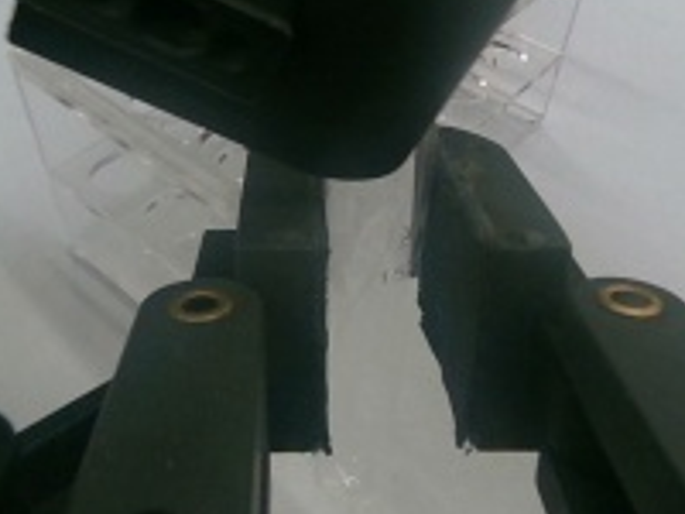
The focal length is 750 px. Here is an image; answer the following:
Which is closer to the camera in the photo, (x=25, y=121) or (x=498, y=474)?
(x=498, y=474)

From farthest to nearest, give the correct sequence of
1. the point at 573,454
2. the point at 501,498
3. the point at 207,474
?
the point at 501,498, the point at 573,454, the point at 207,474

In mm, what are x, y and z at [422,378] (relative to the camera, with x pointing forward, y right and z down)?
(205, 21, 32)

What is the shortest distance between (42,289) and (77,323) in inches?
0.71

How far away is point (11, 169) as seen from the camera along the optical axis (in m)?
0.252

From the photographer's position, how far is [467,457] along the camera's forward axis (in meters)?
0.191

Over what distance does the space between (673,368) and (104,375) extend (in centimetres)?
16.7

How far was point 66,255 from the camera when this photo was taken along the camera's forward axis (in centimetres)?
22.8

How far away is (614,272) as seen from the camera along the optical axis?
0.231 meters

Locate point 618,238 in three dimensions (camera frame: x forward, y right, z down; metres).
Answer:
(0.240, 0.088, -0.006)

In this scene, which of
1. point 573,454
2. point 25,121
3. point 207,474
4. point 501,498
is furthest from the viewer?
point 25,121

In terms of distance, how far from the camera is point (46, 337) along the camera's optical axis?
0.208 meters

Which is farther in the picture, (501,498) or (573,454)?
(501,498)

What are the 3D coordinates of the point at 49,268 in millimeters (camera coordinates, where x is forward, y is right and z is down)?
(224, -89, 4)

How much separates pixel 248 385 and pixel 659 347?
0.118 ft

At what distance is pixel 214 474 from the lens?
5.3 centimetres

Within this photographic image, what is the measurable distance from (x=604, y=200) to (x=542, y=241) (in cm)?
19.0

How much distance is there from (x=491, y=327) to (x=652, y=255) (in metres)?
0.179

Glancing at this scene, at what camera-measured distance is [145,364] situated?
0.063 m

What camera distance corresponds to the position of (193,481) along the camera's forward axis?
0.052 m

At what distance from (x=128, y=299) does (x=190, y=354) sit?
0.529 feet

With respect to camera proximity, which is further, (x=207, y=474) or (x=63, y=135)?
(x=63, y=135)

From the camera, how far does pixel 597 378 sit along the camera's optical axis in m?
0.067
